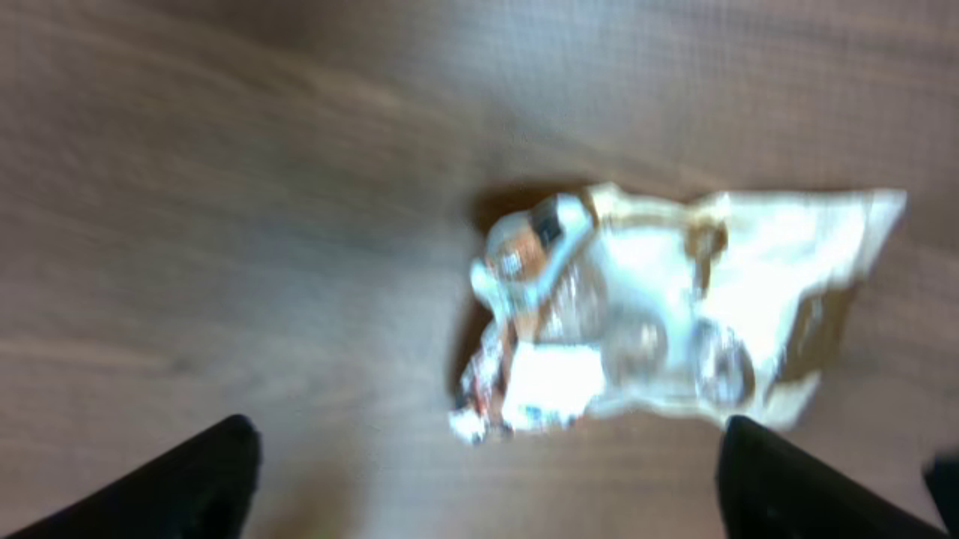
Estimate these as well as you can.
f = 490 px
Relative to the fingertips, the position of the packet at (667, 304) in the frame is higher.
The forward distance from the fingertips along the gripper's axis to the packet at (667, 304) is 0.138 m.
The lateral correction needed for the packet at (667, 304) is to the right.
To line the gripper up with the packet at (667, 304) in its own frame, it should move 0.092 m to the right and 0.049 m down.
